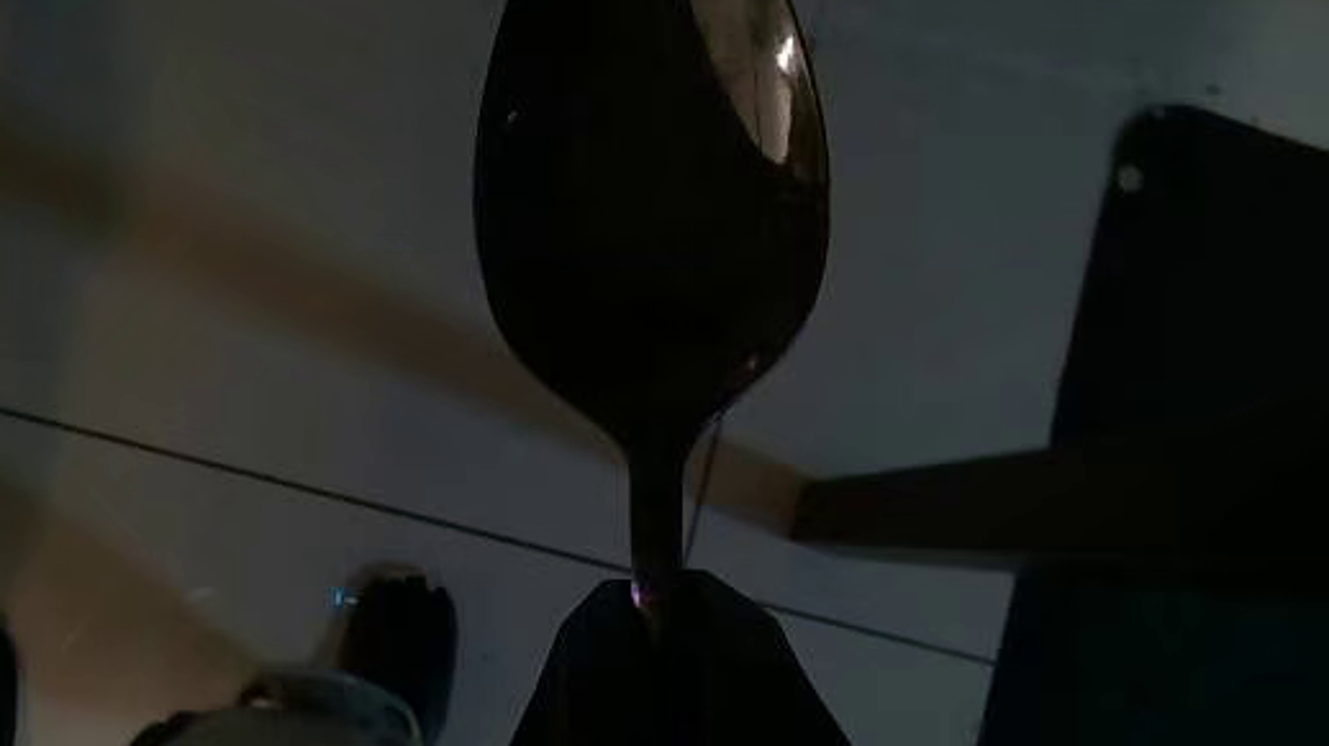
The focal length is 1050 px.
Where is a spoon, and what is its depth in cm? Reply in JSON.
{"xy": [655, 147], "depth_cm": 10.7}
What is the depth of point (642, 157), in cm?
10.8
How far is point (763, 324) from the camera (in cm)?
11.1
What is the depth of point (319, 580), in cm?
65.2
